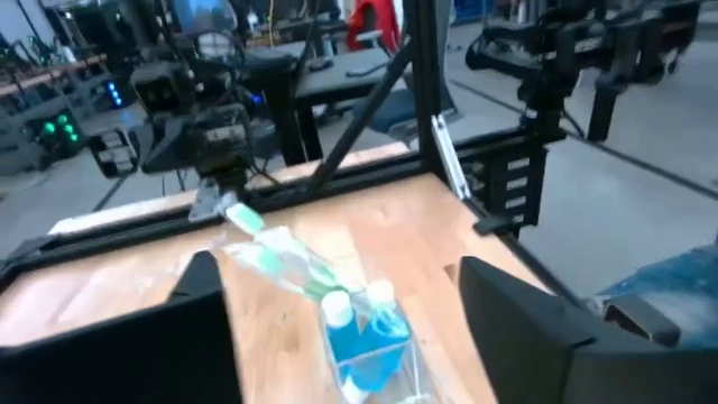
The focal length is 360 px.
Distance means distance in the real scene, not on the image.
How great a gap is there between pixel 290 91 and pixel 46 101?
474.3 centimetres

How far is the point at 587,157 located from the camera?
249.4 centimetres

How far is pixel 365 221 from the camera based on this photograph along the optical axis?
0.59m

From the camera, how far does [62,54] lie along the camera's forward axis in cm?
416.4

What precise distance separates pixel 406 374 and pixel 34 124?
212.11 inches

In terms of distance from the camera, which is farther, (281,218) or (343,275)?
(281,218)

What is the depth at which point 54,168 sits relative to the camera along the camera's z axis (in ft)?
13.27

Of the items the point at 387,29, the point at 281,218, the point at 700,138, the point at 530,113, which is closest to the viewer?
the point at 281,218

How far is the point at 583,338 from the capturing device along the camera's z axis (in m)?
0.06

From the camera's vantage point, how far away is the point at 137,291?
51.8 cm

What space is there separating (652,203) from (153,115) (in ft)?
7.76

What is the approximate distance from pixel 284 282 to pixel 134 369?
0.22m

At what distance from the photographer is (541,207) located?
6.756 ft

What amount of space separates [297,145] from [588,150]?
7.517 ft

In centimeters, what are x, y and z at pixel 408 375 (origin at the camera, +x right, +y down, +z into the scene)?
(4.5, 16.2, 34.6)

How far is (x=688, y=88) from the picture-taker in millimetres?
3254

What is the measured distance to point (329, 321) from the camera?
30.1 cm

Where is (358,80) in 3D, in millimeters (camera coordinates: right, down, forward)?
(-12, -425, 1230)

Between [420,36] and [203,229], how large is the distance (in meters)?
0.49

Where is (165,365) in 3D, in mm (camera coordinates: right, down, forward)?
(-34, 28, 62)

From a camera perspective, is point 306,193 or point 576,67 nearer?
point 576,67

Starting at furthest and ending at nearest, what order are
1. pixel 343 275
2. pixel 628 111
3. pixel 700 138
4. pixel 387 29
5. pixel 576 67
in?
pixel 387 29 > pixel 628 111 > pixel 700 138 > pixel 576 67 > pixel 343 275

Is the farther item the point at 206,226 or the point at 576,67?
the point at 206,226
